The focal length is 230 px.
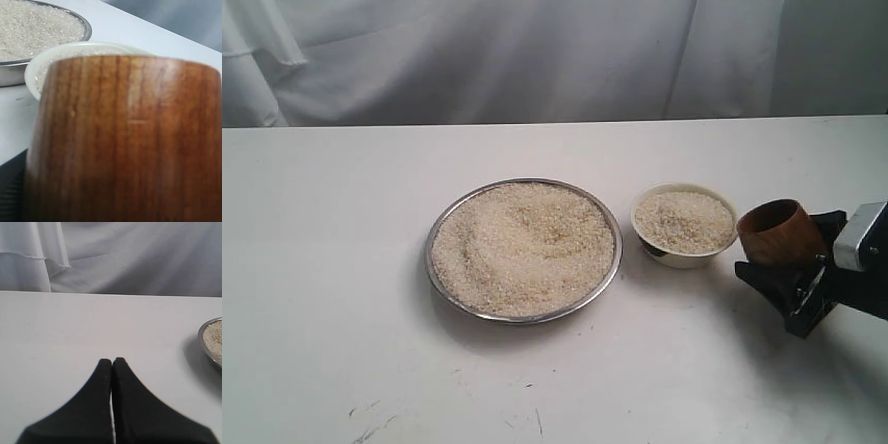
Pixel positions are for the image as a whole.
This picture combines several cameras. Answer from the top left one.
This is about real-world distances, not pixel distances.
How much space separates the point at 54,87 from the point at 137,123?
1.19 inches

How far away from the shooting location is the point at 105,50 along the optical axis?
22.8 cm

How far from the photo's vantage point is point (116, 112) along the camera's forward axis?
0.066 m

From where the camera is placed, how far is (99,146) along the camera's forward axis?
0.216 ft

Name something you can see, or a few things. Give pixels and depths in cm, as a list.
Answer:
- plate [3, 76]: 22.6 cm

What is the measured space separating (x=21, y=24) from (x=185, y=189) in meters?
0.326

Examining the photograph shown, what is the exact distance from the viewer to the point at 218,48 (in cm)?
57.0

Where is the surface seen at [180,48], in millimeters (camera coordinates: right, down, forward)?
(121, -109, 390)

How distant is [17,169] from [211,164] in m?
0.066

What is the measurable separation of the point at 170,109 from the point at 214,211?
3.4 cm

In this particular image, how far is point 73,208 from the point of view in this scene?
0.066 metres

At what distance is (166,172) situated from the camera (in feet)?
0.213

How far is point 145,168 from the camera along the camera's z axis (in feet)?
0.211

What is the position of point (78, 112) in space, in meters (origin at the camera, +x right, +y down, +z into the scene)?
(-0.010, 0.000, 0.069)

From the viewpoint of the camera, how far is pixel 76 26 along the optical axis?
0.312 meters
